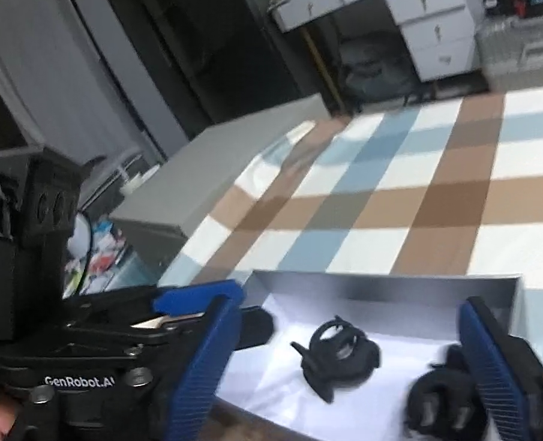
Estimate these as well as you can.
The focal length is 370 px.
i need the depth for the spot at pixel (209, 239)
approx. 48.5cm
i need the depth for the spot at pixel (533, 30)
approx. 89.6cm
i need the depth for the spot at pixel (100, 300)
approx. 21.3cm
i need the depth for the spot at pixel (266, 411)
approx. 23.6cm
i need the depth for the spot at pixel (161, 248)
approx. 61.8cm
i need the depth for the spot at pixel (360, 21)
approx. 188.9cm
